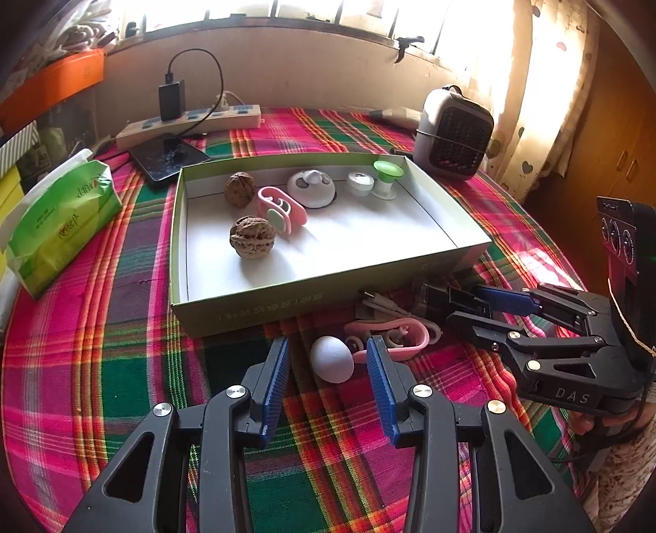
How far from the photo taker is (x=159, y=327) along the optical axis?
0.128 m

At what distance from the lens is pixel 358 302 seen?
15.7cm

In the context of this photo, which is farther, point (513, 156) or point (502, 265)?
point (513, 156)

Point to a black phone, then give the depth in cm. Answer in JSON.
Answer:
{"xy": [169, 157], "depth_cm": 23.6}

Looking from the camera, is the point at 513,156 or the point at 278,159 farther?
the point at 513,156

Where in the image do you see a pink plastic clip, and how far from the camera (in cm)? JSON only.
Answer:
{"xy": [394, 334], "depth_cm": 14.1}

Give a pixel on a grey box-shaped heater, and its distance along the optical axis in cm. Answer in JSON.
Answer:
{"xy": [451, 135], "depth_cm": 27.6}

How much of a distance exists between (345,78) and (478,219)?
44.4cm

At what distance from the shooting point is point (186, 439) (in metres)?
0.061

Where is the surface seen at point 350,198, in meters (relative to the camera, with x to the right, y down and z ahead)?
(0.022, -0.079, 0.239)

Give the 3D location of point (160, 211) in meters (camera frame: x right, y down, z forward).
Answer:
(-0.153, -0.061, 0.189)

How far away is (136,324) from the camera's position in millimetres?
125

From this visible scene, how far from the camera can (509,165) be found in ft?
2.237

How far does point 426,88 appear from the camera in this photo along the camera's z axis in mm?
495

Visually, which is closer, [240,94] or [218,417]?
[218,417]

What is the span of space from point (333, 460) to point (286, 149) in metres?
0.326

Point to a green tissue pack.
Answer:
(58, 222)

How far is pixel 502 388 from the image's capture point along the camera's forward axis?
0.453 ft

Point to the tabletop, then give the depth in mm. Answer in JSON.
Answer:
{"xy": [123, 369], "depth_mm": 106}

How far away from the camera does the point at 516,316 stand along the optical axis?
18.7 cm

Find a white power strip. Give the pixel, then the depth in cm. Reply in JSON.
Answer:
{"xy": [190, 119], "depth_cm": 29.2}

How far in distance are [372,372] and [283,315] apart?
0.064 metres
